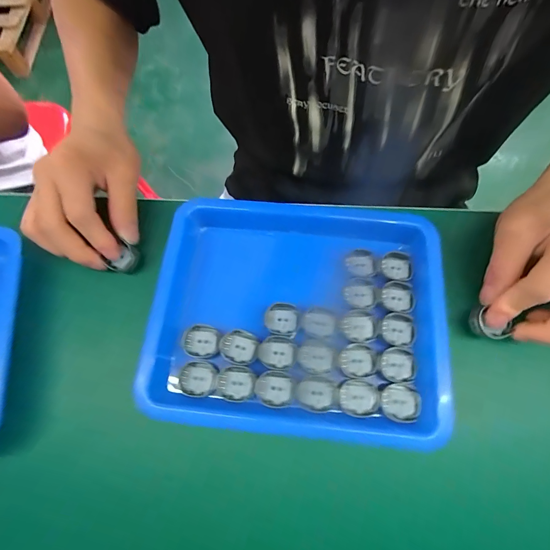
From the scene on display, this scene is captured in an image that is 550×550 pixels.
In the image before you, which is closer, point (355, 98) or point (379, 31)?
point (379, 31)

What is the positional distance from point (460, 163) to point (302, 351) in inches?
11.30

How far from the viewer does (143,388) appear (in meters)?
0.22

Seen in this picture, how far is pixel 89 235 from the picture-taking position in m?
0.24

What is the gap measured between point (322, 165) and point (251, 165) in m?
0.10

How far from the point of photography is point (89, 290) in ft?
0.97

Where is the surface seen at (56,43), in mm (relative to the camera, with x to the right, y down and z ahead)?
(-1085, -1149, 1566)

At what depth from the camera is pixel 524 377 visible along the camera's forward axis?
0.927 ft

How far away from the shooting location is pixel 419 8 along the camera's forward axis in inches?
8.06

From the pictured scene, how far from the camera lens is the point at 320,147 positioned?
34.3 cm

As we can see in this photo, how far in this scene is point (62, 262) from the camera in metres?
0.28

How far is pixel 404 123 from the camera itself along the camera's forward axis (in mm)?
286

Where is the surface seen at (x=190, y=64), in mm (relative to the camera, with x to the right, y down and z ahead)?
(-322, -801, 1202)

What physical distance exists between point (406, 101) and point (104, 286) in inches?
12.67

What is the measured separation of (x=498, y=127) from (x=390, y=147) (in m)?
0.10

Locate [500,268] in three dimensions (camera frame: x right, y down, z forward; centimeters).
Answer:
(16.8, -0.5, 23.5)

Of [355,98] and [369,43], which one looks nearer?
[369,43]

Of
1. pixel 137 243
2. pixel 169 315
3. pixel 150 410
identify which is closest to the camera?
pixel 150 410

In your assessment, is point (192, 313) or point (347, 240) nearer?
point (192, 313)

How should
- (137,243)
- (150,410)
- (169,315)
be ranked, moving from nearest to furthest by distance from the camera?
1. (150,410)
2. (169,315)
3. (137,243)

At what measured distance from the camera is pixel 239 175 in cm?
44.2

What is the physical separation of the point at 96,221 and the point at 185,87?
3.851ft

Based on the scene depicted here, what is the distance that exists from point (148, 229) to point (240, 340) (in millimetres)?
134
